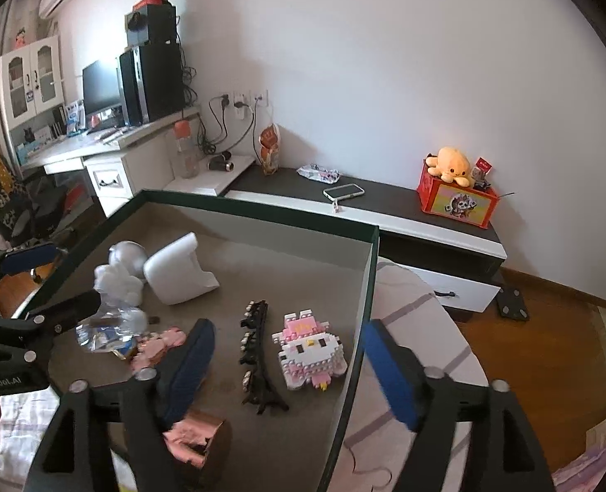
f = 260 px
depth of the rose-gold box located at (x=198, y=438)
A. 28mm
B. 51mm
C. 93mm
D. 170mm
C
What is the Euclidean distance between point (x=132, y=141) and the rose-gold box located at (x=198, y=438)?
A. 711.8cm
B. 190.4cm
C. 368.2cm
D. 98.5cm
D
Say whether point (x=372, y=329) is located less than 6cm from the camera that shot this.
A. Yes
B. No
B
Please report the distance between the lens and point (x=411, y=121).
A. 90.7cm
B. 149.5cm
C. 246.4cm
A
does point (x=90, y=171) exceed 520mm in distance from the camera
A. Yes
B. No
A
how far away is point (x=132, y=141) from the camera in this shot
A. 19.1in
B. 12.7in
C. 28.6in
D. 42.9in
C
